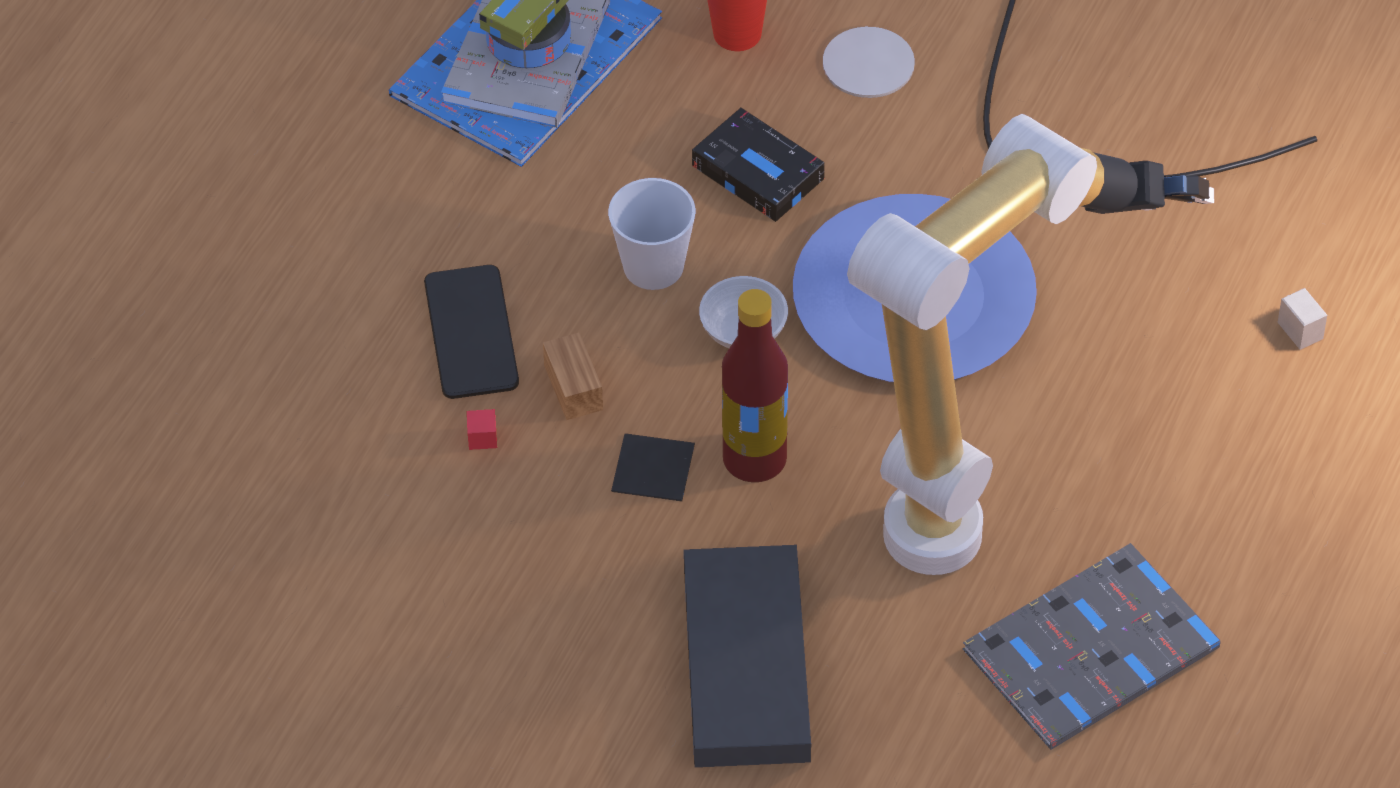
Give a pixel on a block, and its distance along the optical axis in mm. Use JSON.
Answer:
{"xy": [1302, 318], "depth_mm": 3937}

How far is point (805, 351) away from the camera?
396.9 cm

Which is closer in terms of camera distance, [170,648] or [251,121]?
[170,648]

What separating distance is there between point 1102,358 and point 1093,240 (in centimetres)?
14.5

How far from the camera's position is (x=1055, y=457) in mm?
3890

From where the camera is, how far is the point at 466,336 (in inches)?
156.45

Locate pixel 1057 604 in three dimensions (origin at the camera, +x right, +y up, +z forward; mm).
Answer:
(323, -190, 3777)

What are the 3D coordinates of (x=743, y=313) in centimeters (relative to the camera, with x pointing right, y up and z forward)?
(3.9, 7.1, 370.6)

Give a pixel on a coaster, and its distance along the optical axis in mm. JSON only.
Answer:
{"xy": [868, 62], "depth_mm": 4185}

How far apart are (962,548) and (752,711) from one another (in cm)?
25.9

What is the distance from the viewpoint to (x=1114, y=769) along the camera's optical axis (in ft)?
12.083

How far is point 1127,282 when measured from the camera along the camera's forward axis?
4.016 meters

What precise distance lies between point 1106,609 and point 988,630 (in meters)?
0.110

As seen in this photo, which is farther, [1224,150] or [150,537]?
[1224,150]

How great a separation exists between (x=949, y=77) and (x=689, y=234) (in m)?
0.371

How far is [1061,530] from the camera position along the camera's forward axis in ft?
12.598

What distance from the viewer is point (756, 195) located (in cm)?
405.8

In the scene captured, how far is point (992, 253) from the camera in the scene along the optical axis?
4026 millimetres
